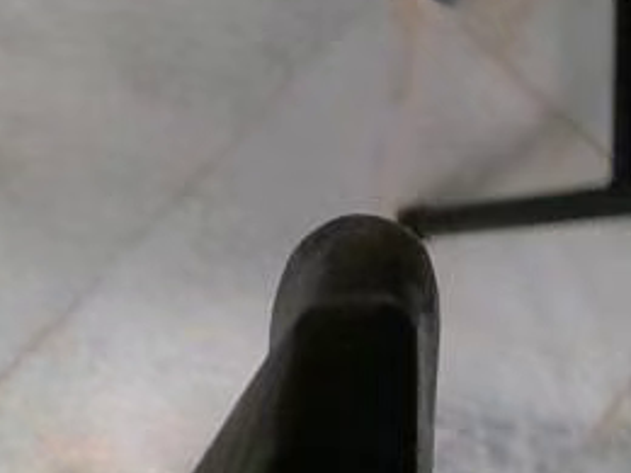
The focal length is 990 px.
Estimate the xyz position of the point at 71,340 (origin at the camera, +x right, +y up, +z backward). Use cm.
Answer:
(-15.0, -6.5, -62.9)

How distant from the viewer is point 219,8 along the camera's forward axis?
651 millimetres

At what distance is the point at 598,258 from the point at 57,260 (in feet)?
1.13

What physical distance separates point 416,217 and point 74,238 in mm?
215

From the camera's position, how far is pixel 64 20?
2.149 ft

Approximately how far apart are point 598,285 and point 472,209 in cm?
11.9

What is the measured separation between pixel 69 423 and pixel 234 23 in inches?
10.77

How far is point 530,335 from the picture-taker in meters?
0.63

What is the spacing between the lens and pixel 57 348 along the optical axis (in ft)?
2.06

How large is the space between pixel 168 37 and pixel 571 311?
1.039 feet

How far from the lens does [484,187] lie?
2.084ft

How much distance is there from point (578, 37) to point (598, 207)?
0.19 m

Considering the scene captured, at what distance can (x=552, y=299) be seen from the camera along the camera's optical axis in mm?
629

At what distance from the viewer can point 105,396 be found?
62.5cm

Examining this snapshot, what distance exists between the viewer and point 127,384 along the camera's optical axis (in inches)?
24.62

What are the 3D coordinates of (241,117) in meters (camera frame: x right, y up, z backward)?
(-0.047, 0.077, -0.642)

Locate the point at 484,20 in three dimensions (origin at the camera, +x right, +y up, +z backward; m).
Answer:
(0.112, 0.144, -0.645)

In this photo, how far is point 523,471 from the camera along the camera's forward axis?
622mm
